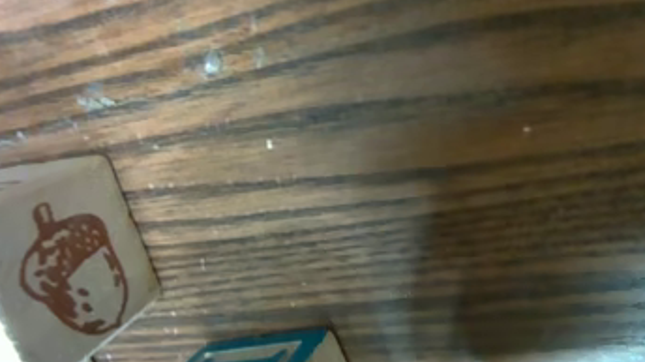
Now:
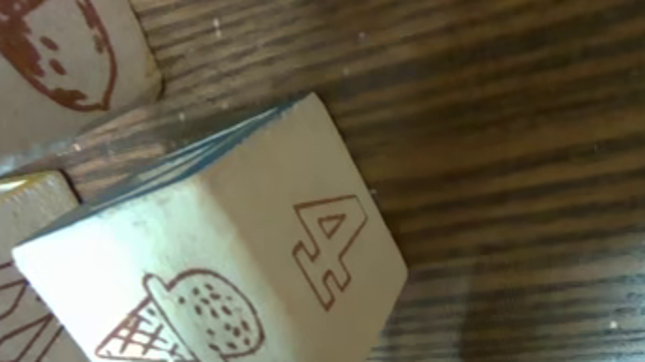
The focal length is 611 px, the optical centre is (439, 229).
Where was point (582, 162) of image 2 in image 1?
out of view
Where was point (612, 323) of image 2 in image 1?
out of view
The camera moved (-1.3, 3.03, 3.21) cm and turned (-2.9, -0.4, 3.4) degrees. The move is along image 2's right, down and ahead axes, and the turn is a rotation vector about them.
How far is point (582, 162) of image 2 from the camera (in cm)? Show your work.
Match in image 1: out of view, so can't triangulate
Estimated depth ≈ 7.9 cm
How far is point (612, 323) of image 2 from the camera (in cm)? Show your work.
Match in image 1: out of view, so can't triangulate
Estimated depth ≈ 9.0 cm
